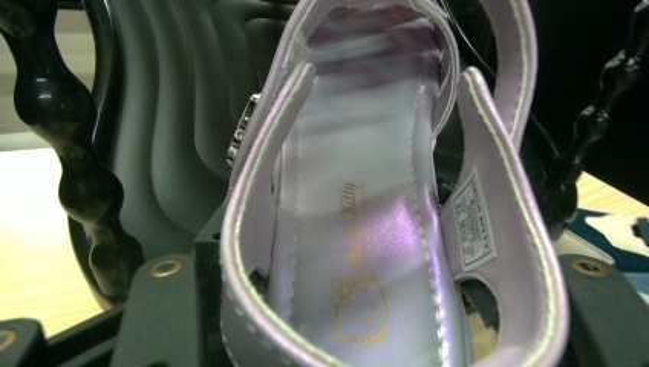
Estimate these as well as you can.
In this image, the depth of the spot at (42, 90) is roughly 8.1 centimetres.
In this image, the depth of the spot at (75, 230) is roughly 12.8 centimetres.
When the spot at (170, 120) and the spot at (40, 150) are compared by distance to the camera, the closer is the spot at (170, 120).
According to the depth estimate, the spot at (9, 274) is 24.2 centimetres from the camera.
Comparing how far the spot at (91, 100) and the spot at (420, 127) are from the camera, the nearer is the spot at (91, 100).
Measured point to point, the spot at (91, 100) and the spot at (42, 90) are 1.1 centimetres apart.
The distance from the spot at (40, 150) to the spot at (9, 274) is 19.3 centimetres.
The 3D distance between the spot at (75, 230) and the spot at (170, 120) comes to 7.3 centimetres.
